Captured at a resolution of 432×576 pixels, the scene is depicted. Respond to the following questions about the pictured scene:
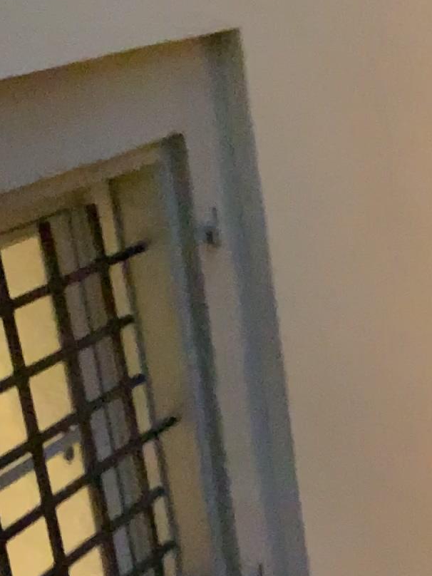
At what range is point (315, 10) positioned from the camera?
7.33ft

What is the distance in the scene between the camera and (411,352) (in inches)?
106

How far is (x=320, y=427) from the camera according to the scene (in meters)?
2.33

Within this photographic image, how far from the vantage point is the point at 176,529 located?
2105 mm

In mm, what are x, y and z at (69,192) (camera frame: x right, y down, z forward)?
(-239, -156, 1874)

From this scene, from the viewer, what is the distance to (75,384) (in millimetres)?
1966

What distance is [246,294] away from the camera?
210 cm

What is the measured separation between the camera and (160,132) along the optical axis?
187cm

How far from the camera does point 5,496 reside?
207 centimetres

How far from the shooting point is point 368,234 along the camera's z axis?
247 centimetres
